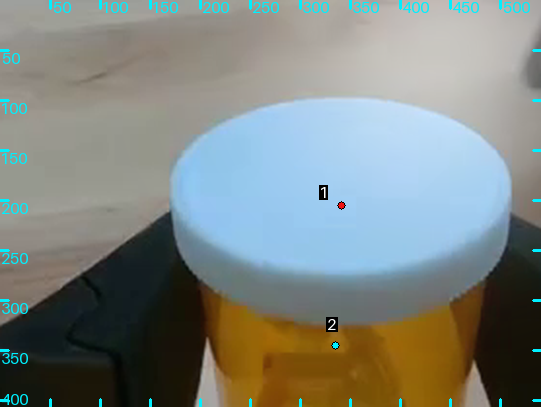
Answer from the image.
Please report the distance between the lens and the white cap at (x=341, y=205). 7.9 cm
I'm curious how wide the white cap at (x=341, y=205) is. 4.3 cm
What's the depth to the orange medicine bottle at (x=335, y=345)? 7.5 cm
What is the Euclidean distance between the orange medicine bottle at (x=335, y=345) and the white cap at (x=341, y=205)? 1.7 cm
